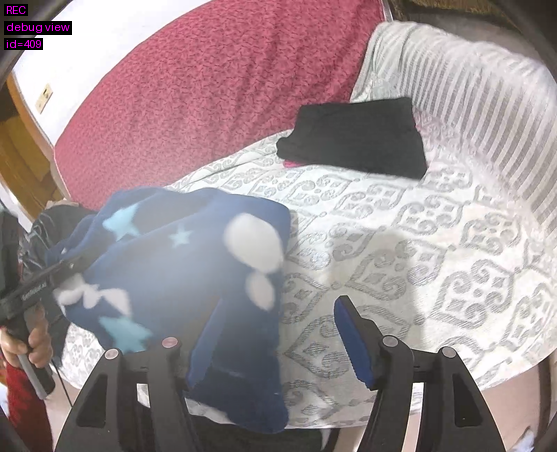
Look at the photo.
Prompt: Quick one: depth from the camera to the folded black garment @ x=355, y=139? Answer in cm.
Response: 35.3

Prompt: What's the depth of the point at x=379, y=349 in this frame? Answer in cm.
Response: 7.2

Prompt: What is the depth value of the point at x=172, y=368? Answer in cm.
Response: 6.1

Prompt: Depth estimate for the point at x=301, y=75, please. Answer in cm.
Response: 39.8

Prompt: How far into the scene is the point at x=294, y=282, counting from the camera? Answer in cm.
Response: 23.3

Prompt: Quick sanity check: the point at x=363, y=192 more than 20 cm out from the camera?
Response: yes

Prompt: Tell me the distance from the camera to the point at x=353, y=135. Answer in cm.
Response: 35.9

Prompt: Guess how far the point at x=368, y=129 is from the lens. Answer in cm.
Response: 35.1

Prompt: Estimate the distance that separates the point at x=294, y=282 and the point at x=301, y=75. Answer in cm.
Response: 47.7

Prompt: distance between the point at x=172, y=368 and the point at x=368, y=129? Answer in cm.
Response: 44.7

